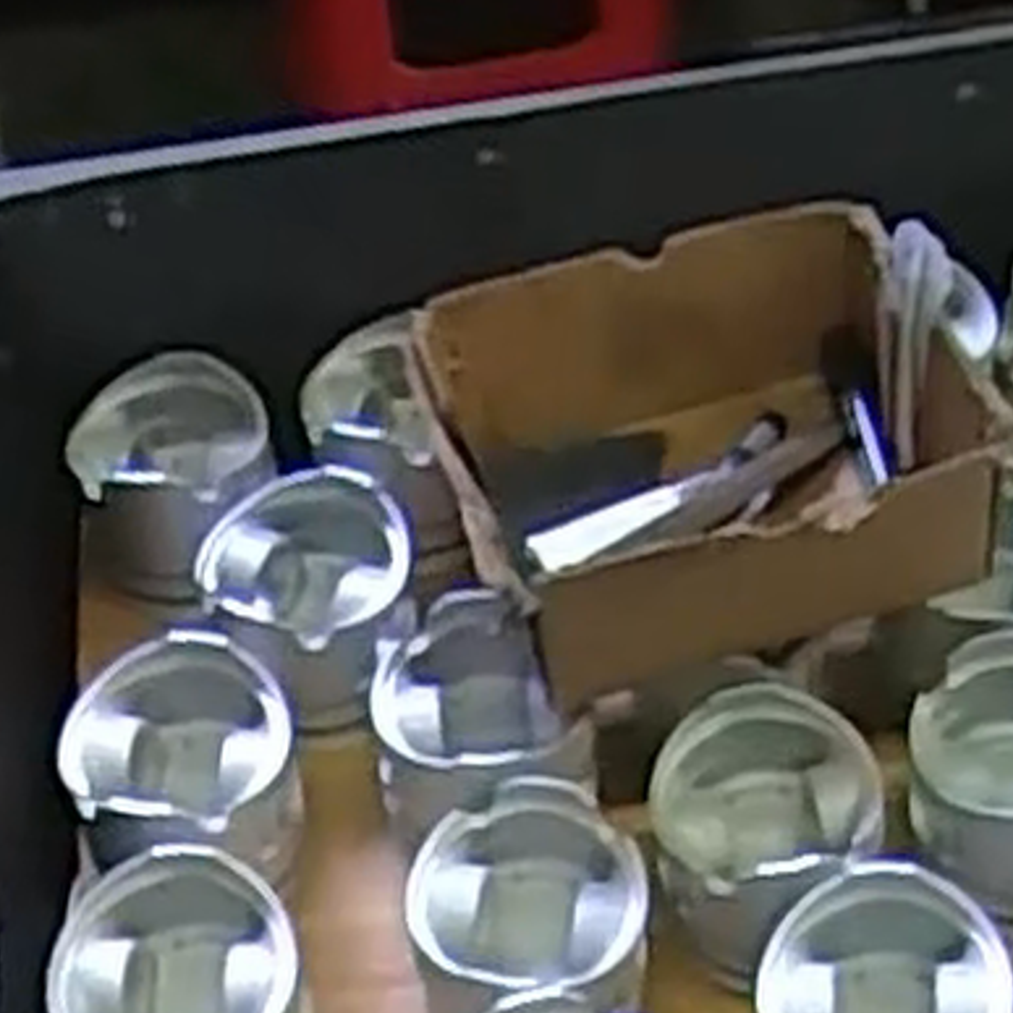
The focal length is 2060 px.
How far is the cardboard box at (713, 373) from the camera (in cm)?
85.8
